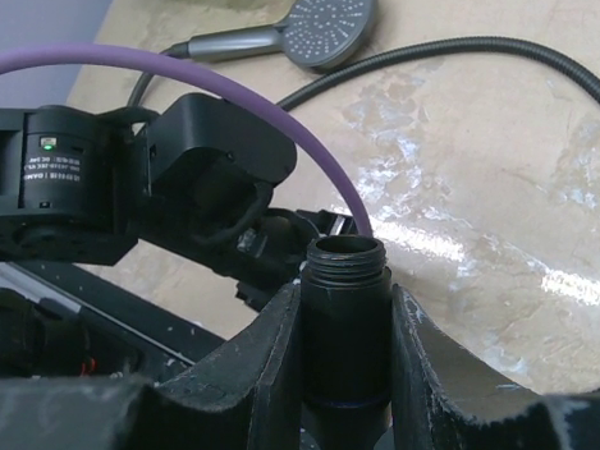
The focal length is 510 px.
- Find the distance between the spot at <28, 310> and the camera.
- About 21.3 in
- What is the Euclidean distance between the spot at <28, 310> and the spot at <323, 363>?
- About 20.0 in
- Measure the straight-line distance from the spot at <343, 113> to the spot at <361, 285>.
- About 17.1 in
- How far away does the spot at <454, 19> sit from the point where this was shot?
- About 19.5 in
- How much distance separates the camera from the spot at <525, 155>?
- About 16.6 in
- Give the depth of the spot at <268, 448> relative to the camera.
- About 2.8 in
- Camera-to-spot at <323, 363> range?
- About 4.9 in
